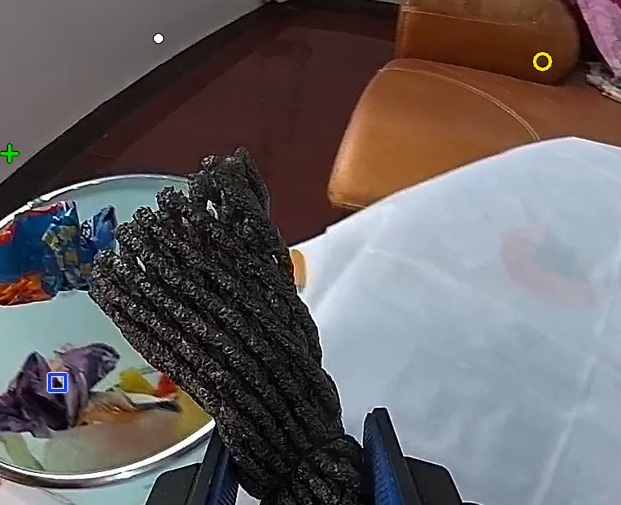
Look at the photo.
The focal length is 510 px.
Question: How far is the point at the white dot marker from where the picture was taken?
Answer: 170 centimetres.

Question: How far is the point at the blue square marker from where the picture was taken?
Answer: 30 centimetres.

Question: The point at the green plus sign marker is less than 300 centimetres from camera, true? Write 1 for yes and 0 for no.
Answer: 1

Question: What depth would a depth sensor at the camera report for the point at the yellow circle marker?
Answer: 105 centimetres.

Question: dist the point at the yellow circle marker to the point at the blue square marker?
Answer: 117 centimetres.

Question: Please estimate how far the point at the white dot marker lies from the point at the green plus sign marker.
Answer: 76 centimetres.

